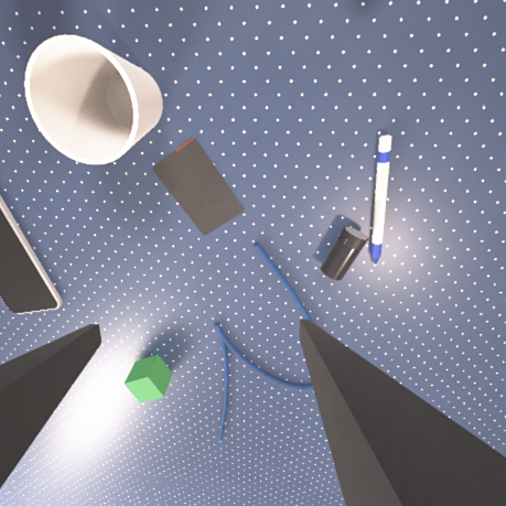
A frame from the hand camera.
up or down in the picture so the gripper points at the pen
Up.
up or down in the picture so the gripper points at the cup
Up.
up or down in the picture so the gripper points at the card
Up.
